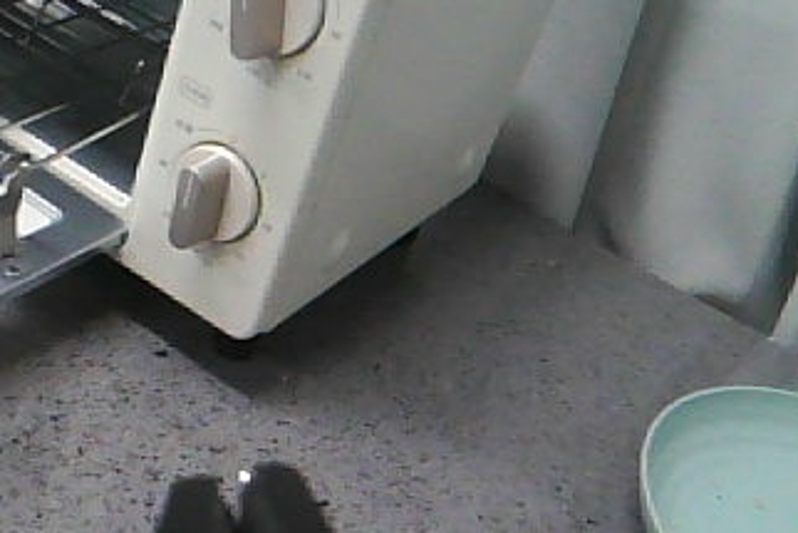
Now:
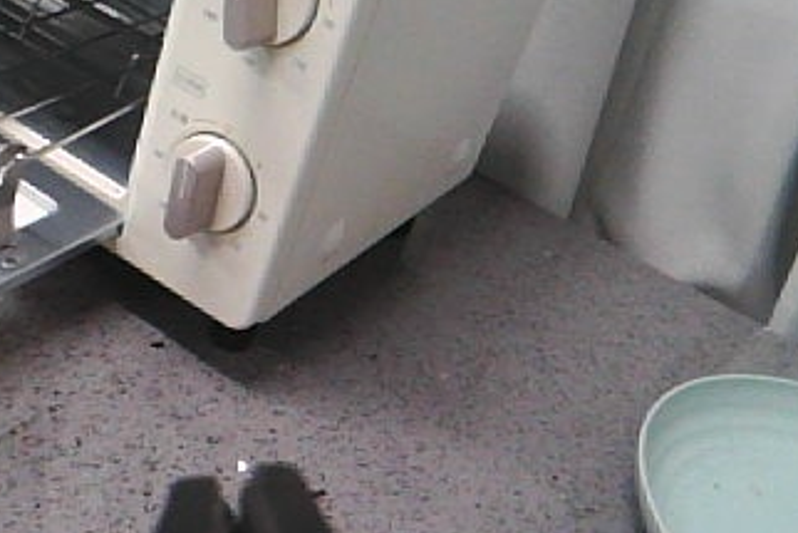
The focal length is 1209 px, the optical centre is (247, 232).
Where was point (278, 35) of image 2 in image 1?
[284, 46]
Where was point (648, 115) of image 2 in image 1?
[652, 125]
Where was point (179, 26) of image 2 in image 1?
[185, 35]
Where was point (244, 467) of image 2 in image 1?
[246, 476]
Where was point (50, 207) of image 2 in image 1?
[55, 215]
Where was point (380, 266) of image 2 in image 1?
[383, 275]
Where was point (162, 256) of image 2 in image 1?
[165, 265]
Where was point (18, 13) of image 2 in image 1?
[24, 20]
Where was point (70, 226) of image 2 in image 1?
[74, 235]
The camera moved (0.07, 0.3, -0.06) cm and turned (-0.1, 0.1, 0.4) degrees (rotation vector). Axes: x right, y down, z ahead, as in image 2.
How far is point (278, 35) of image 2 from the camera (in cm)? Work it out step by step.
In image 1: (284, 46)
Lens distortion: small
With the camera's turn undone = (284, 46) rotated by (0.1, -0.1, -0.4) degrees = (281, 44)
Disparity in y = 44 - 35 = 9 px, too small to triangulate
Depth by eye ≈ 39.5 cm
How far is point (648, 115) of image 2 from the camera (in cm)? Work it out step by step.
In image 1: (652, 125)
Lens distortion: small
With the camera's turn undone = (652, 125) rotated by (0.1, -0.1, -0.4) degrees = (649, 120)
Disparity in y = 120 - 115 = 5 px, too small to triangulate
Depth by eye ≈ 64.8 cm
